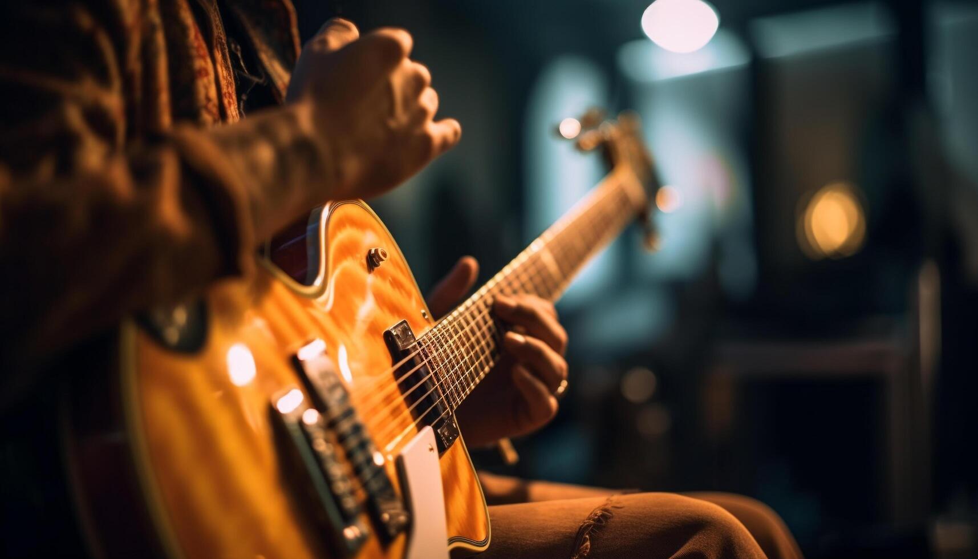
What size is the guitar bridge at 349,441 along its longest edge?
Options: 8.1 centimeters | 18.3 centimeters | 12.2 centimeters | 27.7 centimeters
8.1 centimeters
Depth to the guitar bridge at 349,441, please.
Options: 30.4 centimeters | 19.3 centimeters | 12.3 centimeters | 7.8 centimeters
30.4 centimeters
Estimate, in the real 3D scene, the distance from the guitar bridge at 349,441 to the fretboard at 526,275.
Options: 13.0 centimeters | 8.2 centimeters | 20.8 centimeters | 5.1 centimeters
20.8 centimeters
